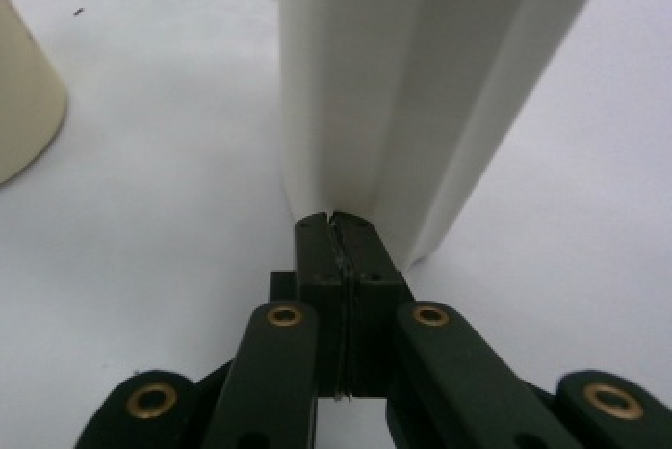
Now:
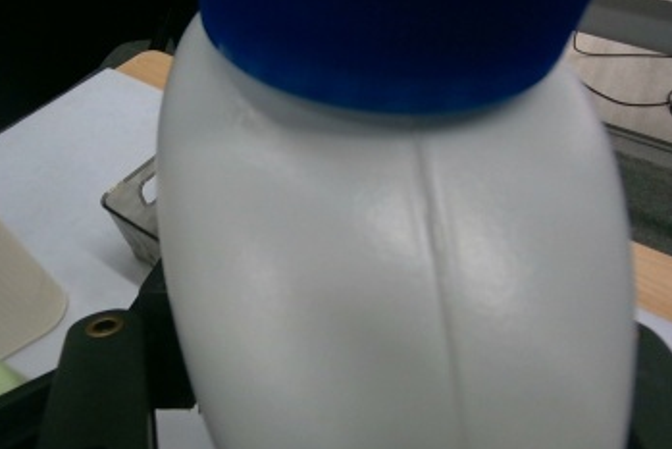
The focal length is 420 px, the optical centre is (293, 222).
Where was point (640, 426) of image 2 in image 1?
on the gripper
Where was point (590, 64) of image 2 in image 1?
out of view
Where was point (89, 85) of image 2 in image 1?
out of view
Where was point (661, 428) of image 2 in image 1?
on the gripper
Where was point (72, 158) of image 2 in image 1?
out of view
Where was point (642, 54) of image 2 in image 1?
out of view
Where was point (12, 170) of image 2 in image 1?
out of view
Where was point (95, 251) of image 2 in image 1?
out of view
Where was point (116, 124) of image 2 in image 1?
out of view
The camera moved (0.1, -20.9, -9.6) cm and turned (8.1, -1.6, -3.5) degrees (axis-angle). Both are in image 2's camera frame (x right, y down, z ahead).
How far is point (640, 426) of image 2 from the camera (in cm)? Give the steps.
In image 1: it moves with the camera, so can't triangulate
Depth ≈ 5.7 cm
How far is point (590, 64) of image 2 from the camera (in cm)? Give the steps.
In image 1: out of view, so can't triangulate
Depth ≈ 166.4 cm
